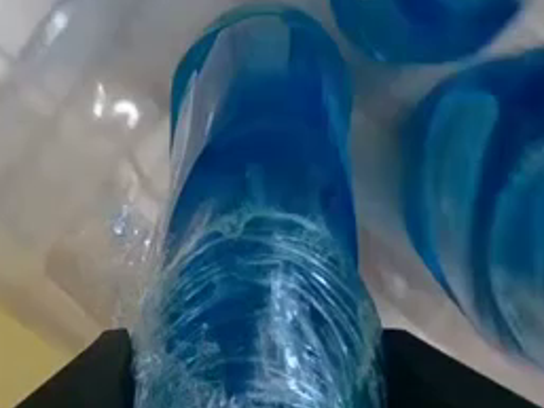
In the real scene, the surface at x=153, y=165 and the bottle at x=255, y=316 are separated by 0.16 m, point to point.
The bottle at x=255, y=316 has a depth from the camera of 0.09 m.
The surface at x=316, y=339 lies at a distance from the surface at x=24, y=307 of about 0.19 m.
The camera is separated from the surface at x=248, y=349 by 0.09 m.
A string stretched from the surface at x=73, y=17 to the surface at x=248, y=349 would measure 0.18 m.
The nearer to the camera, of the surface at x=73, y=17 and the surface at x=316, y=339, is the surface at x=316, y=339.
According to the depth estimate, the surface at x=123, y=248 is 0.25 m from the camera.
